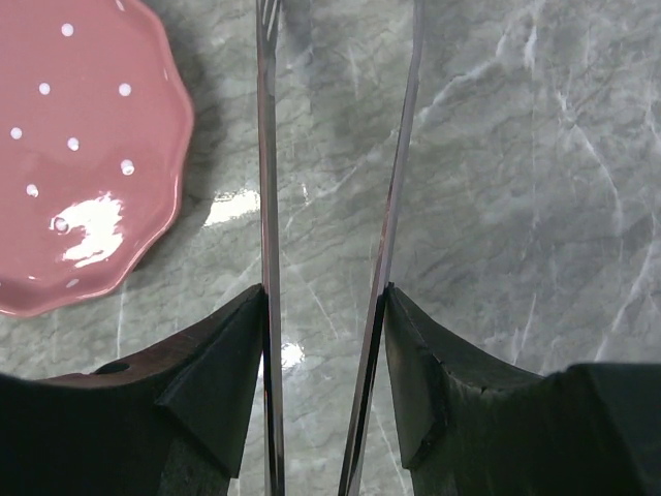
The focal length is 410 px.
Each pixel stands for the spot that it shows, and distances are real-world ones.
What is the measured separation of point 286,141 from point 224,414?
162mm

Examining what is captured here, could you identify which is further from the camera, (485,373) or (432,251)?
(432,251)

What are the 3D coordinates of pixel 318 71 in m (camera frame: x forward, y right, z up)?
(0.222, -0.011, 0.095)

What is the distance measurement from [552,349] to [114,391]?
0.235 meters

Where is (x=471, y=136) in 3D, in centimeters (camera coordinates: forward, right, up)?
(22.2, 7.3, 5.9)

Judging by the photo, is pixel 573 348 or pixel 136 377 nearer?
pixel 136 377

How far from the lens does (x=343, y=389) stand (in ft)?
0.772

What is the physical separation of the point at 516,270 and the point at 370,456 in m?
0.137

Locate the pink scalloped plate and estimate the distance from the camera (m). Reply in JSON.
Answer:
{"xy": [72, 145], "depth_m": 0.221}

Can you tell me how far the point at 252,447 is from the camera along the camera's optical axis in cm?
24.1

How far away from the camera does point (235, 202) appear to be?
0.230m

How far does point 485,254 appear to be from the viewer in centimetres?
22.6

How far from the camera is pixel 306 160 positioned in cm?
22.6

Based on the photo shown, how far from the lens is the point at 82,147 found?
22.1cm

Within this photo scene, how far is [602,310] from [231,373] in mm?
214

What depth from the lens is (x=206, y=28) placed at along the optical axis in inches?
8.77

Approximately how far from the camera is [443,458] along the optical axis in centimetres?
6.6

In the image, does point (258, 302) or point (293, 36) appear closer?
point (258, 302)
